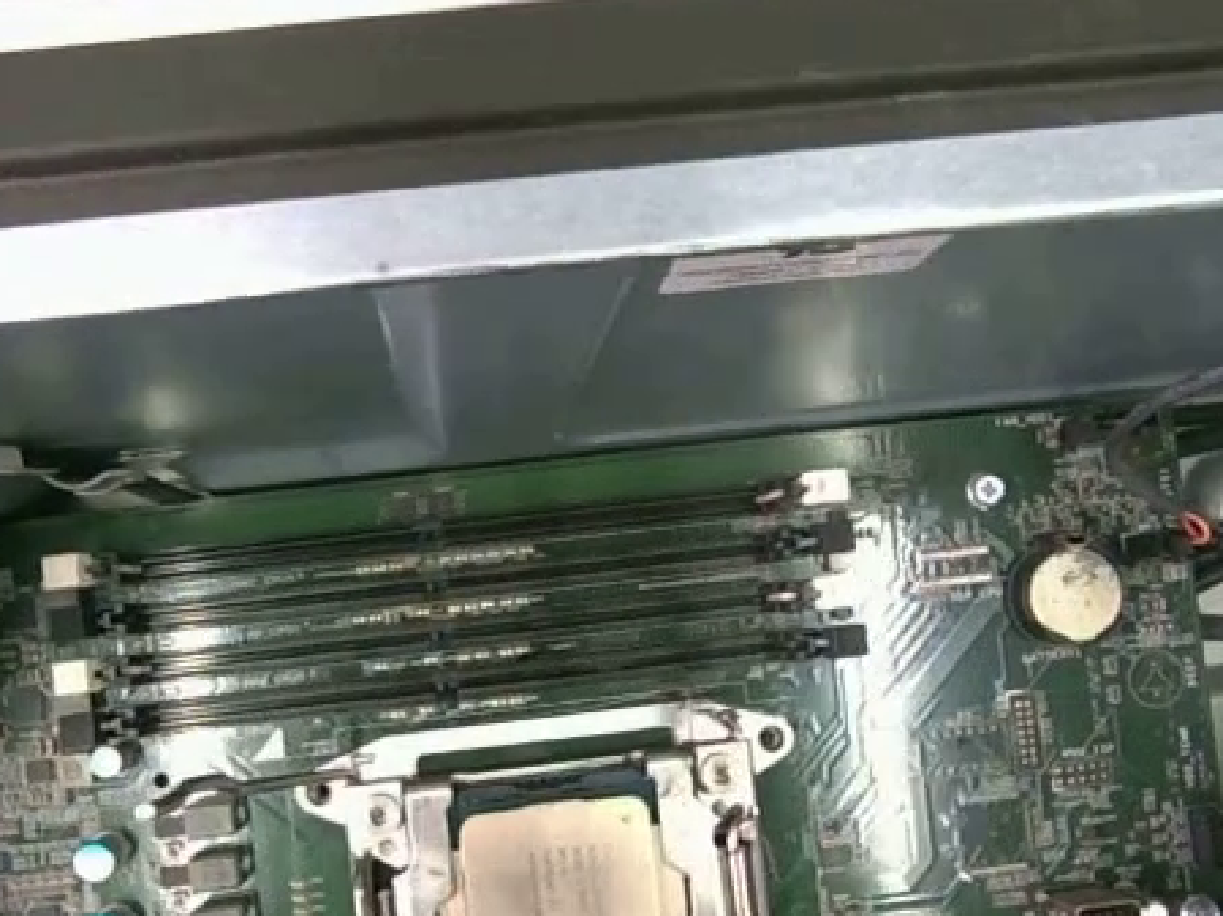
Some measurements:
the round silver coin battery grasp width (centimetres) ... 2.2
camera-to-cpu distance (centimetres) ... 21.6
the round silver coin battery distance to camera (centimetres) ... 22.3
